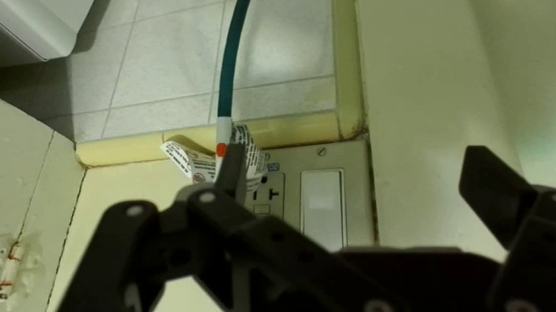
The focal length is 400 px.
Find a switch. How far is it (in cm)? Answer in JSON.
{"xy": [322, 202], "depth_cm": 29.0}
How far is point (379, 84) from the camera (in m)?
0.311
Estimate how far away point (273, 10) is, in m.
0.379
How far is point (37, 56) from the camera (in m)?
0.381
